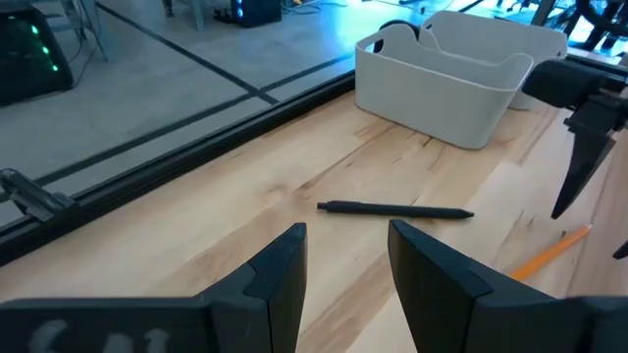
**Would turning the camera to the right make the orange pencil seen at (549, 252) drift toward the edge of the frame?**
no

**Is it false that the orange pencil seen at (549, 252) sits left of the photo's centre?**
yes

